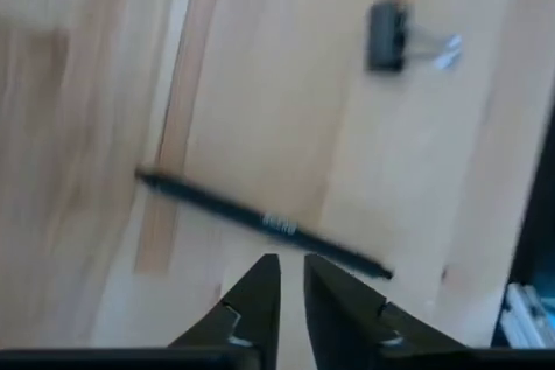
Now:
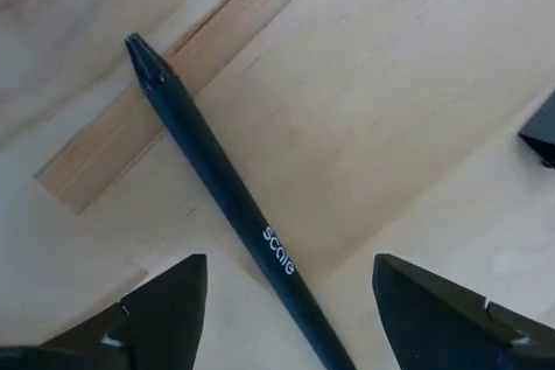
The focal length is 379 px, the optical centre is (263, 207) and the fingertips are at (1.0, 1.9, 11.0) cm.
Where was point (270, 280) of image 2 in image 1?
[289, 241]
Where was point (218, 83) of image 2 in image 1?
[189, 157]
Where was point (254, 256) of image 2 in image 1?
[271, 235]
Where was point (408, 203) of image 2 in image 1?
[333, 149]
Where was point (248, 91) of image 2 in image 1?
[208, 150]
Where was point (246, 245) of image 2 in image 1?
[264, 233]
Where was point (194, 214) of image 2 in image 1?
[222, 235]
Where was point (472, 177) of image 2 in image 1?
[359, 109]
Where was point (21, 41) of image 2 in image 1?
[89, 208]
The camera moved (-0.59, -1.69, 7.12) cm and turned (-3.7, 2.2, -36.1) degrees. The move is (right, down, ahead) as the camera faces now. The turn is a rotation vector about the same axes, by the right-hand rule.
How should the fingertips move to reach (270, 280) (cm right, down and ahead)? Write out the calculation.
Match in image 1: (289, 241)
Lens distortion: small
With the camera's turn undone = (289, 241) rotated by (3.7, -2.2, 36.1) degrees = (258, 222)
Disparity in y = 222 − 280 = -58 px
Pixels from centre = 222 − 207 = 15 px
Depth = (focal length × move down − pixels from centre × move ahead) ÷ disparity = (379 × (-1.69) − 15 × 7.12) ÷ (-58) = (-640.51 − 106.8) ÷ (-58) = -747.31 ÷ (-58) = 12.9 cm
Right of the camera = (x − centre x) × depth ÷ focal length = (270 − 263) × 12.9 ÷ 379 = 0.2 cm
Down from the camera = (y − centre y) × depth ÷ focal length = (280 − 207) × 12.9 ÷ 379 = 2.5 cm
Offset = (right, down, depth) − fingertips = (0.2, 2.5, 12.9) − (1.0, 1.9, 11.0) = (-0.8, 0.6, 1.9) cm
If I closed now, would that point be between the fingertips? no
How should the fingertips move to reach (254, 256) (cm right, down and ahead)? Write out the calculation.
Match in image 1: (271, 235)
Lens distortion: small
With the camera's turn undone = (271, 235) rotated by (3.7, -2.2, 36.1) degrees = (247, 207)
Disparity in y = 207 − 256 = -49 px
Pixels from centre = 207 − 207 = 0 px
Depth = (focal length × move down − pixels from centre × move ahead) ÷ disparity = (379 × (-1.69) − 0 × 7.12) ÷ (-49) = (-640.51 − 0) ÷ (-49) = -640.51 ÷ (-49) = 13.1 cm
Right of the camera = (x − centre x) × depth ÷ focal length = (254 − 263) × 13.1 ÷ 379 = -0.3 cm
Down from the camera = (y − centre y) × depth ÷ focal length = (256 − 207) × 13.1 ÷ 379 = 1.7 cm
Offset = (right, down, depth) − fingertips = (-0.3, 1.7, 13.1) − (1.0, 1.9, 11.0) = (-1.3, -0.2, 2.1) cm
If I closed now, would that point be between the fingertips? no
